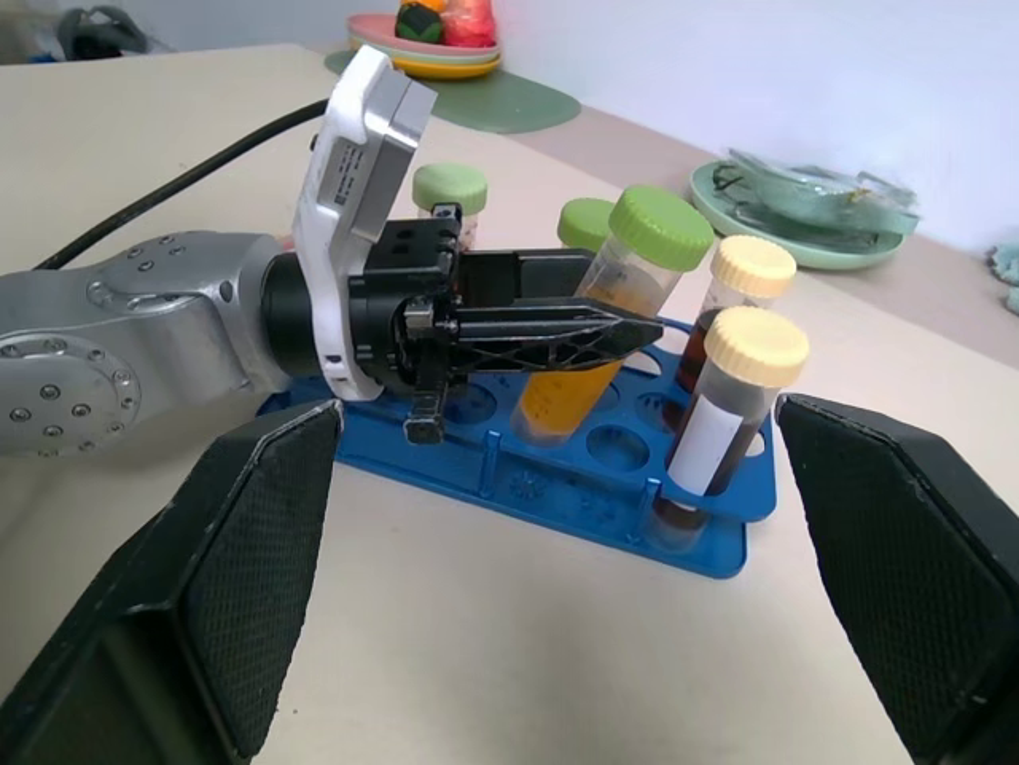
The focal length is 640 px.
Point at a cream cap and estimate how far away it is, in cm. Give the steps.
Location: (752, 343)
Edges: (712, 324), (802, 369)
Apparent size = √((802 - 712)² + (369 - 324)²) = 101 px
Physical size ≈ 3.2 cm
Distance = focal length · physical size / apparent size = 640 · 3.2 / 101 = 20.3 cm
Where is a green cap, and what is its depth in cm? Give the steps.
Location: (653, 222)
Edges: (620, 200), (703, 256)
Apparent size = √((703 - 620)² + (256 - 200)²) = 100 px
Physical size ≈ 3.2 cm
Distance = focal length · physical size / apparent size = 640 · 3.2 / 100 = 20.5 cm
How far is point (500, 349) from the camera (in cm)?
21.3
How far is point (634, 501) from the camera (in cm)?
28.7
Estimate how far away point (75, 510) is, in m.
0.258
